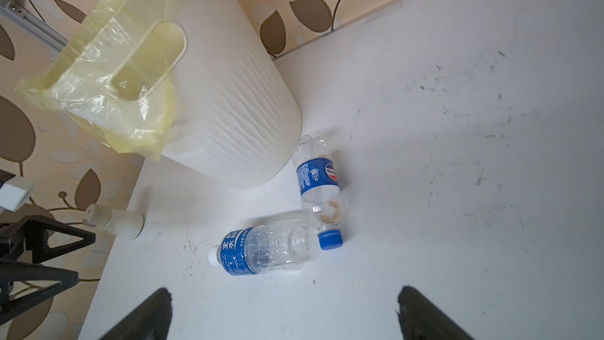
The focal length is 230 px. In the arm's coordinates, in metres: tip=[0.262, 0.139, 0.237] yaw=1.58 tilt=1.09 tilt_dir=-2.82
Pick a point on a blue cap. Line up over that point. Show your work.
Blue cap: at (330, 240)
Where the gripper would land: (385, 313)
Offset right in the picture ~ -0.044 m
Offset up in the picture ~ 0.074 m
Picture right, in the arm's axes = (cos(yaw), sin(yaw)) = (cos(1.58), sin(1.58)) = (-0.009, 1.000)
Picture up, in the arm's axes = (-sin(yaw), cos(yaw)) = (-1.000, -0.009)
Move = offset right * picture right + offset up * picture up = -0.044 * (-0.009, 1.000) + 0.074 * (-1.000, -0.009) = (-0.074, -0.045) m
New position = tip + move = (0.262, 0.139) + (-0.074, -0.045) = (0.188, 0.094) m
Distance to move = sqrt((-0.074)**2 + (-0.045)**2) = 0.087 m
Lined up before moving (within 0.02 m)? 0.087 >= 0.02, so no
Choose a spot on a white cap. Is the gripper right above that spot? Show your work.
White cap: at (213, 255)
Where the gripper would land: (385, 313)
Offset right in the picture ~ -0.268 m
Offset up in the picture ~ 0.084 m
Picture right, in the arm's axes = (cos(yaw), sin(yaw)) = (cos(1.58), sin(1.58)) = (-0.009, 1.000)
Picture up, in the arm's axes = (-sin(yaw), cos(yaw)) = (-1.000, -0.009)
Move = offset right * picture right + offset up * picture up = -0.268 * (-0.009, 1.000) + 0.084 * (-1.000, -0.009) = (-0.082, -0.269) m
New position = tip + move = (0.262, 0.139) + (-0.082, -0.269) = (0.180, -0.130) m
Distance to move = sqrt((-0.082)**2 + (-0.269)**2) = 0.281 m
Lined up (within 0.02 m)? 0.281 >= 0.02, so no
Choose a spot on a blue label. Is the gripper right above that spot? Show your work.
Blue label: at (233, 260)
Where the gripper would land: (385, 313)
Offset right in the picture ~ -0.183 m
Offset up in the picture ~ 0.061 m
Picture right, in the arm's axes = (cos(yaw), sin(yaw)) = (cos(1.58), sin(1.58)) = (-0.009, 1.000)
Picture up, in the arm's axes = (-sin(yaw), cos(yaw)) = (-1.000, -0.009)
Move = offset right * picture right + offset up * picture up = -0.183 * (-0.009, 1.000) + 0.061 * (-1.000, -0.009) = (-0.059, -0.184) m
New position = tip + move = (0.262, 0.139) + (-0.059, -0.184) = (0.203, -0.045) m
Distance to move = sqrt((-0.059)**2 + (-0.184)**2) = 0.193 m
Lined up (within 0.02 m)? 0.193 >= 0.02, so no
